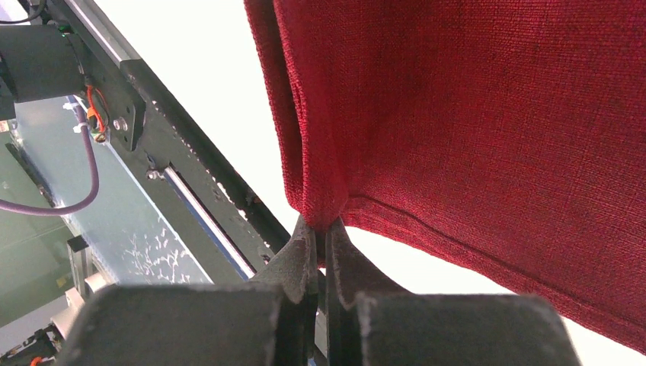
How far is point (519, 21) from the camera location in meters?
0.102

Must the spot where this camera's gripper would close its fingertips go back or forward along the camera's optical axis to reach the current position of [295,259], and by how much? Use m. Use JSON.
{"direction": "back", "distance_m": 0.057}

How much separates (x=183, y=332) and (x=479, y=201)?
12.7 centimetres

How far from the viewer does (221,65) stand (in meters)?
0.212

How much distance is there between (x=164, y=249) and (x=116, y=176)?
0.106 meters

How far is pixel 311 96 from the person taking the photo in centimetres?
10.1

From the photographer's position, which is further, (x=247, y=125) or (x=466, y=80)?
(x=247, y=125)

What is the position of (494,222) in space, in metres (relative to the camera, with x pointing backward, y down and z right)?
(-0.132, 0.016, 0.068)

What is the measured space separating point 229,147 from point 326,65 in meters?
0.130

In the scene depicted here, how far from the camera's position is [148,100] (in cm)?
28.2

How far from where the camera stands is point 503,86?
0.111 metres

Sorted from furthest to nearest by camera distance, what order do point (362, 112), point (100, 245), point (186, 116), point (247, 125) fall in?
point (100, 245)
point (186, 116)
point (247, 125)
point (362, 112)

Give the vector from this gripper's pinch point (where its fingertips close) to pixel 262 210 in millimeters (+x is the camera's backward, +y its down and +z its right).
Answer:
(-104, 4, -47)

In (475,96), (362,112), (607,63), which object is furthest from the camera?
(362,112)

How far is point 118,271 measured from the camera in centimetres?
56.8

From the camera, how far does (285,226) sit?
23.5 cm

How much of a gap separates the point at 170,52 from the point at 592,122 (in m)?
0.253

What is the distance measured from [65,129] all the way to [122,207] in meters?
0.151

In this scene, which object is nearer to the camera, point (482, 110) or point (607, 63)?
point (607, 63)

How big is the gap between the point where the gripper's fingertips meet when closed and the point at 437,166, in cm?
5.5

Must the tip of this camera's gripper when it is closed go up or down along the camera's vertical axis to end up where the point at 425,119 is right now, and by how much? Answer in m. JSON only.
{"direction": "up", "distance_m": 0.043}

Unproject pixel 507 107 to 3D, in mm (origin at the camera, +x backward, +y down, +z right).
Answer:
(-113, -26, 63)

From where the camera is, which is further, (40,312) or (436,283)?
(40,312)

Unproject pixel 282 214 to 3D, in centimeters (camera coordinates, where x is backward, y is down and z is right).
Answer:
(-23.2, 2.2, -3.1)

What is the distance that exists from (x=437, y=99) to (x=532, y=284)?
82mm

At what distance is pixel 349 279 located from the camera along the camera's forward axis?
0.079m

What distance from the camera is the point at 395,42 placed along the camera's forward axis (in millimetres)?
130
